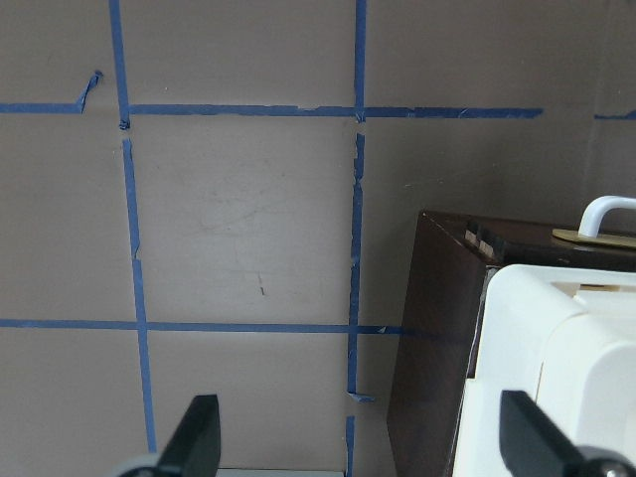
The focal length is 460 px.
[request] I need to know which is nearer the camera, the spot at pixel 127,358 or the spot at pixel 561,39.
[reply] spot at pixel 561,39
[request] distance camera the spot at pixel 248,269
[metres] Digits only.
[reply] 0.503
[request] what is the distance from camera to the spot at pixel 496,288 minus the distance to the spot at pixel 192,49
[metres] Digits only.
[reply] -0.179
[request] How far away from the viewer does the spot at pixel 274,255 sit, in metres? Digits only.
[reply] 0.499
